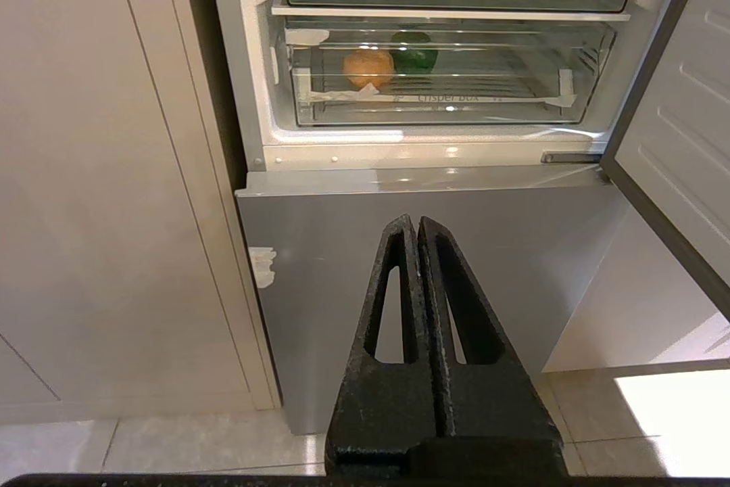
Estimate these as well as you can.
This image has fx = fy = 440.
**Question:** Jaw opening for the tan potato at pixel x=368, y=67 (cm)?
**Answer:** 4.8 centimetres

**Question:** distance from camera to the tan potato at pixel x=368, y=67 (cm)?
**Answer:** 61.4 centimetres

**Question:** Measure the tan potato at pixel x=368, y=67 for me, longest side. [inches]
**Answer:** 2.9 inches

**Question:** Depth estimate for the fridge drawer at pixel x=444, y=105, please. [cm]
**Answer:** 66.9 centimetres

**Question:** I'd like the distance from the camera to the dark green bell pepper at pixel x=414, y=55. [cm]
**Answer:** 61.5 centimetres

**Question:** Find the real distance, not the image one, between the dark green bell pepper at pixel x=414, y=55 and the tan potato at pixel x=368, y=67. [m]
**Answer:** 0.068 metres

